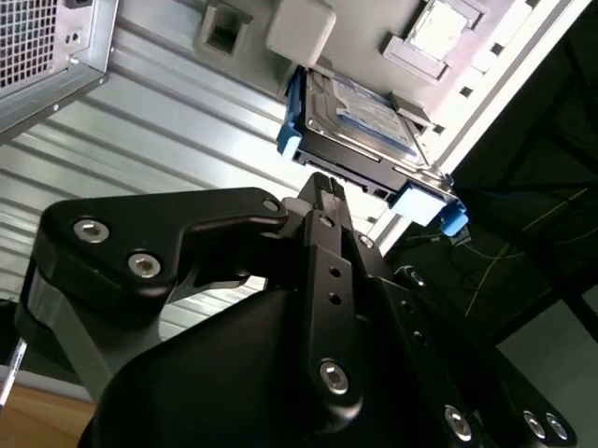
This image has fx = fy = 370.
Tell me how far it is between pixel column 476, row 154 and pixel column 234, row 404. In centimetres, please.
136.9 centimetres

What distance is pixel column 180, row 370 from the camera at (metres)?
0.061 metres

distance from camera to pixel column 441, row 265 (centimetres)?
154.9 centimetres

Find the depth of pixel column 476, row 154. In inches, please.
49.3 inches

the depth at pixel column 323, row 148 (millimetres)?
200 millimetres

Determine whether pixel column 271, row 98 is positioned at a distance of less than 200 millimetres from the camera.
no

